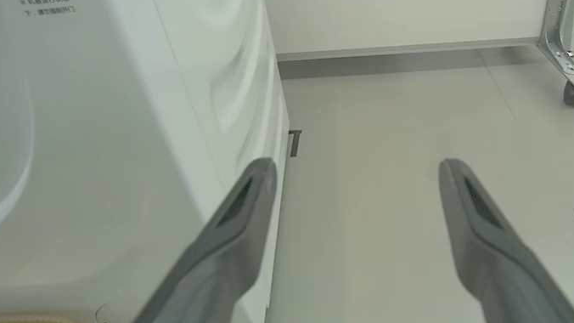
Q1. Which one is deeper in the image, the spot at (x=105, y=306) or the spot at (x=529, y=288)?
A1. spot at (x=105, y=306)

Q2. Would you say the spot at (x=355, y=218) or the spot at (x=384, y=142) is farther from the camera?
A2. spot at (x=384, y=142)

Q3. The spot at (x=105, y=306) from the spot at (x=384, y=142), distance? Give it in metres.
A3. 0.523

Q4. How far is the spot at (x=414, y=20) from me, looking through this camera? Give it in metres.
A4. 0.835

Q5. Could you tell me how far apart the spot at (x=355, y=218) and the spot at (x=469, y=123) really are? Give it in metres.
A5. 0.324

Q6. How far off is the spot at (x=414, y=20) from the spot at (x=349, y=195)? Give it in metres.
A6. 0.415

